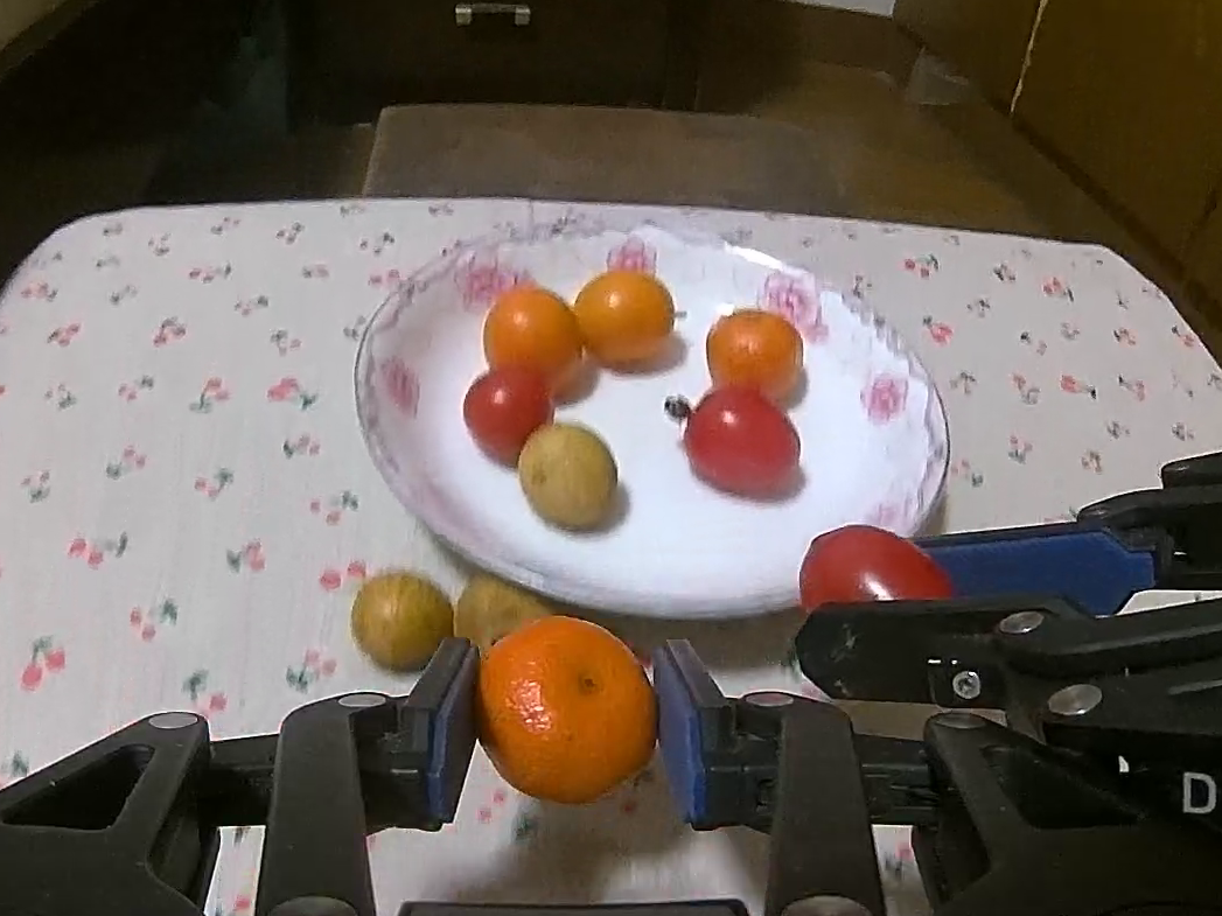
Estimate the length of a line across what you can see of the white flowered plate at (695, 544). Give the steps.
Actual size ≈ 17.7 cm
Edge pixels: (356, 369), (943, 476)
Size in the image = √((943 − 356)² + (476 − 369)²) = 597 px
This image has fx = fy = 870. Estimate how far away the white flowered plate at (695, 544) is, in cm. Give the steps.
Depth = focal length × actual size / size in the image = 870 × 17.7 / 597 = 25.8 cm
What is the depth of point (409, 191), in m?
0.43
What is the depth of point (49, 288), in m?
0.33
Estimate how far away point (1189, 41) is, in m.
0.69
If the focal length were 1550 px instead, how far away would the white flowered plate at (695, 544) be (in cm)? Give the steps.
Depth = focal length × actual size / size in the image = 1550 × 17.7 / 597 = 46.0 cm
